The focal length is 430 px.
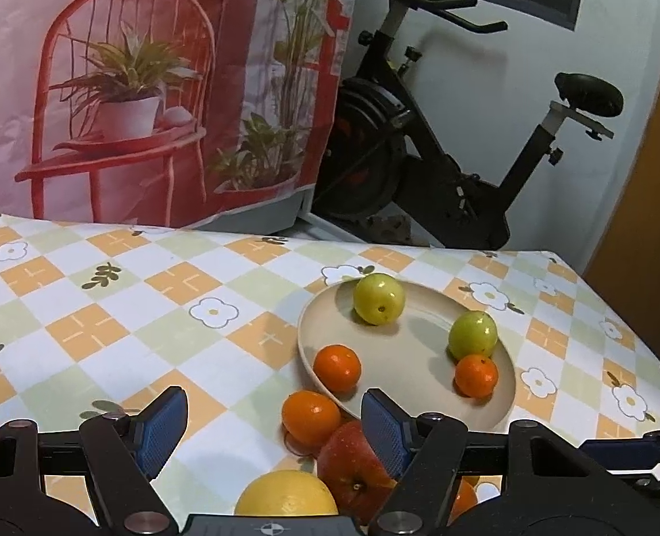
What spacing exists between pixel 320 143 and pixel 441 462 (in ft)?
4.41

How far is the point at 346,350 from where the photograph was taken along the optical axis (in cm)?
32.3

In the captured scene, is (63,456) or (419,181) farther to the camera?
(419,181)

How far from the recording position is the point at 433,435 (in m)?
0.10

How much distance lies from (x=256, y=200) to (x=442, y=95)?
80.7cm

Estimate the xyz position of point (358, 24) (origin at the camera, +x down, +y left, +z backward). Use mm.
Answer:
(-827, -120, -1297)

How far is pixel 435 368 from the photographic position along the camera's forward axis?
36.8cm

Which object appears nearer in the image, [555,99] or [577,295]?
[577,295]

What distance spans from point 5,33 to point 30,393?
59.2 cm

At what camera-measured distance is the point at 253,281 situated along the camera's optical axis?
1.404 ft

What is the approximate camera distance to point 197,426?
0.27m

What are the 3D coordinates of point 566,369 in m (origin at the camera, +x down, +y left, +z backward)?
(0.104, -0.263, -0.411)

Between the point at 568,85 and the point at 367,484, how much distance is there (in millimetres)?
1107

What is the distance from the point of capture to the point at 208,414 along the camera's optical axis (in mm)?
281

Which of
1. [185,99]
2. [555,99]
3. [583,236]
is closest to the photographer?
[185,99]

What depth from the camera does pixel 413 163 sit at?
1354 millimetres

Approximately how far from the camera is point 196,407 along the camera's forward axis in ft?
0.93
